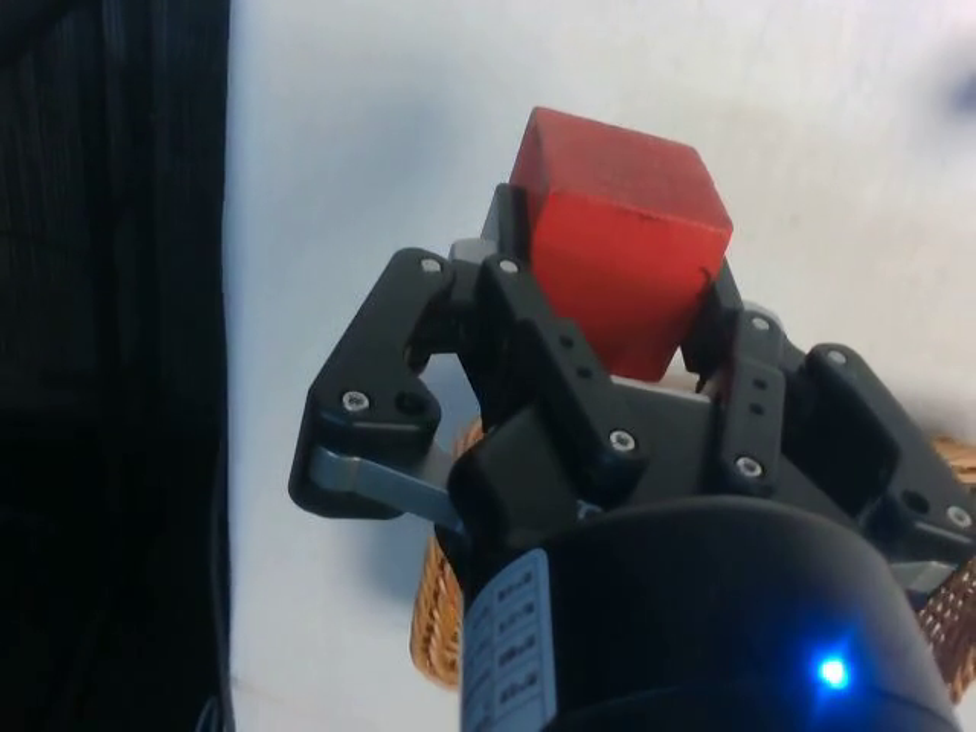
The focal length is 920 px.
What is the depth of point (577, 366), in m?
0.156
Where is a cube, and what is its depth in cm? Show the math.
Location: (618, 253)
Endpoints: (529, 225), (714, 278)
Apparent size = sqrt((714 - 529)^2 + (278 - 225)^2) = 192 px
Physical size ≈ 4.4 cm
Distance = focal length * physical size / apparent size = 920 * 4.4 / 192 = 21.1 cm
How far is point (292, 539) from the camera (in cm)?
49.4
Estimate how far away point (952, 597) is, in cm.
48.7
